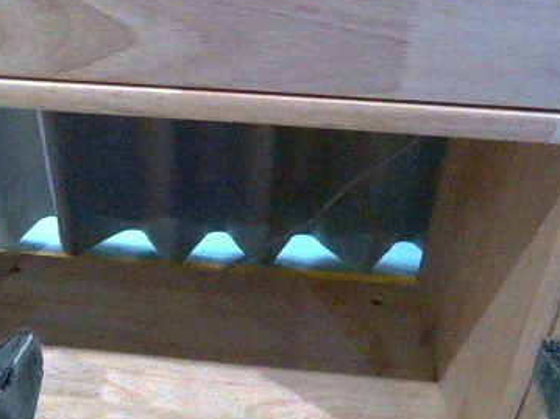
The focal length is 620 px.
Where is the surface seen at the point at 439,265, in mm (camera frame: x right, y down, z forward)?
(169, 61, 680)

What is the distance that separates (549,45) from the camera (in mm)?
347

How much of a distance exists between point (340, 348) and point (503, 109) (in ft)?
1.34

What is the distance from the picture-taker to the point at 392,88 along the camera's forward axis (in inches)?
14.23

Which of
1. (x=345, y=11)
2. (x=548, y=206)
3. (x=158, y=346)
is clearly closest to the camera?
(x=345, y=11)

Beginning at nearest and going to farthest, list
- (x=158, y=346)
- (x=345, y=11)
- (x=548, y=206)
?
(x=345, y=11)
(x=548, y=206)
(x=158, y=346)

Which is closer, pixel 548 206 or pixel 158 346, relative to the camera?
pixel 548 206

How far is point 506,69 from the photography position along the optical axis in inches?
13.93

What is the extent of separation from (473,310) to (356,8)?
0.32m

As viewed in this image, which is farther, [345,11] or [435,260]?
[435,260]

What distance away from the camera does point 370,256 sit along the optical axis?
840 mm

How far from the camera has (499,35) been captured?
34.4cm

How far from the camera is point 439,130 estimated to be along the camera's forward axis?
36.9 centimetres

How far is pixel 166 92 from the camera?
365 mm

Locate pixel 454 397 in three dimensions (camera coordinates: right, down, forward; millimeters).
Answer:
(164, 178, 595)

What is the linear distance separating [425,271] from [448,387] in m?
0.17

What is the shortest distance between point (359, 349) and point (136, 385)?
0.25 m

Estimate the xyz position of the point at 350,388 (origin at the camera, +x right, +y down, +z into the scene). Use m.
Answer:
(0.073, 0.188, 0.653)

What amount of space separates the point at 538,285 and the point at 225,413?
326 millimetres

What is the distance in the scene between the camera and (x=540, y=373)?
106 mm

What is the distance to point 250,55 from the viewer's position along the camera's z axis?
35.5 centimetres

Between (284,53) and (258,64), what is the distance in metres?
0.02
